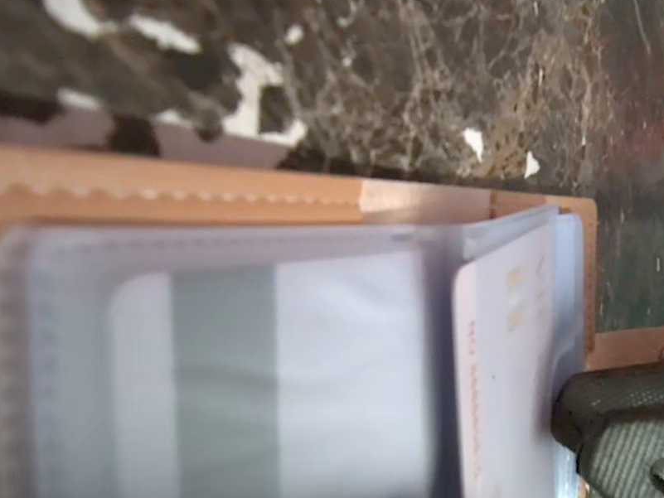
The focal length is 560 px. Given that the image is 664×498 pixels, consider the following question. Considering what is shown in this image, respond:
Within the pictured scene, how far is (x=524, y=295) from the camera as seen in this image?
115 millimetres

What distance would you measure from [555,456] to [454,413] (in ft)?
0.17

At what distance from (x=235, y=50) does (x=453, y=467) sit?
0.07 meters

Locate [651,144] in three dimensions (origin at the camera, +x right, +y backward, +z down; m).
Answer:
(0.138, -0.219, -0.044)

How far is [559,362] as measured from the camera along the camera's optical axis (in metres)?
0.13

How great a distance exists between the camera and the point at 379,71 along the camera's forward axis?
3.73 inches

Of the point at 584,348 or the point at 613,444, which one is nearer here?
the point at 613,444

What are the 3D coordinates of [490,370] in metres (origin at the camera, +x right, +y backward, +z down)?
(0.031, -0.104, 0.022)

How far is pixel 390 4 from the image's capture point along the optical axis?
9.6 cm

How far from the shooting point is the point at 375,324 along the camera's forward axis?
0.275 feet

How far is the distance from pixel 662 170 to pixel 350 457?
0.23 metres

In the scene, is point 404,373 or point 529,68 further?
point 529,68

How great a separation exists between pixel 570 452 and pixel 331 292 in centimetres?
10.4

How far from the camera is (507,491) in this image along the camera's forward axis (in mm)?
111

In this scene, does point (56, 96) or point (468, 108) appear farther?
point (468, 108)

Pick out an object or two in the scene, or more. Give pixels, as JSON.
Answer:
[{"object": "striped card", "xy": [222, 453]}]

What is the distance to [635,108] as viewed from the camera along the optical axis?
19.9 cm

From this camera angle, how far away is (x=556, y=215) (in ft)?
0.43
